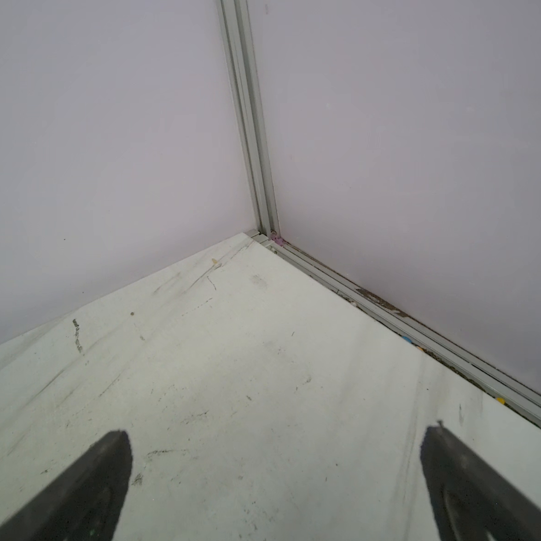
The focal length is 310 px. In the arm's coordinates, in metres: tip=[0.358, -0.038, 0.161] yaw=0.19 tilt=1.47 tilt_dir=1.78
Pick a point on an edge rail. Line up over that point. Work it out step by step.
Edge rail: at (481, 374)
Where the gripper would land: below the picture
Gap right in the picture ≈ 0.170 m
Gap up in the picture ≈ 0.138 m
Picture right, in the arm's axes = (cos(yaw), sin(yaw)) = (cos(0.19), sin(0.19)) = (0.982, 0.189)
Picture up, in the arm's axes = (-sin(yaw), cos(yaw)) = (-0.189, 0.982)
Move = gap right × picture right + gap up × picture up = 0.170 × (0.982, 0.189) + 0.138 × (-0.189, 0.982) = (0.141, 0.168) m
New position = tip + move = (0.358, -0.038) + (0.141, 0.168) = (0.499, 0.130) m
Length of the move = √(0.141² + 0.168²) = 0.219 m
Lined up already (within 0.02 m)? 0.219 ≥ 0.02, so no
